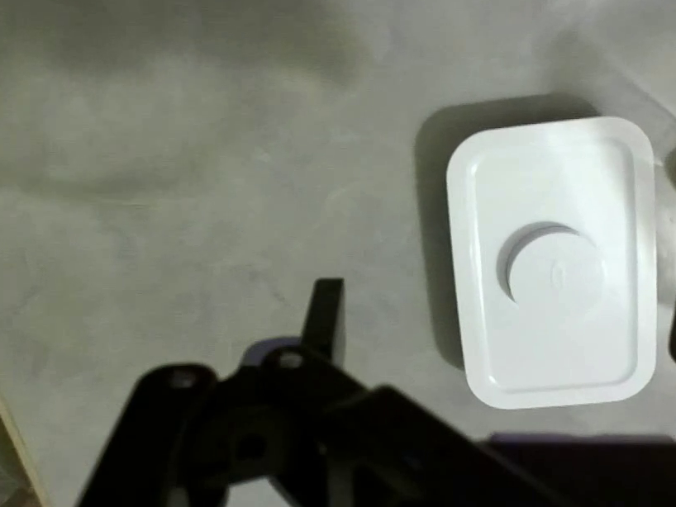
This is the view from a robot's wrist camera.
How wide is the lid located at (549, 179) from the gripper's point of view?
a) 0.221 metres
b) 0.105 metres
b) 0.105 metres

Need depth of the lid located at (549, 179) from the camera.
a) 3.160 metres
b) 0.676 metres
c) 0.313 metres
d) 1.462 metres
c) 0.313 metres

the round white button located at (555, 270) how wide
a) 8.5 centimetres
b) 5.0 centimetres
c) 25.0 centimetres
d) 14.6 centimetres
b) 5.0 centimetres

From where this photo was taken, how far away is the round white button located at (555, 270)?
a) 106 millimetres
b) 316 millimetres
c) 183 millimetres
b) 316 millimetres

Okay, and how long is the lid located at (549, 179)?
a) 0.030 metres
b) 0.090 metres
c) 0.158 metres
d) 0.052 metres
c) 0.158 metres

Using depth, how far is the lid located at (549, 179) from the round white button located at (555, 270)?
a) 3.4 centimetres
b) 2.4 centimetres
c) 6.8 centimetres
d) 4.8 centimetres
d) 4.8 centimetres

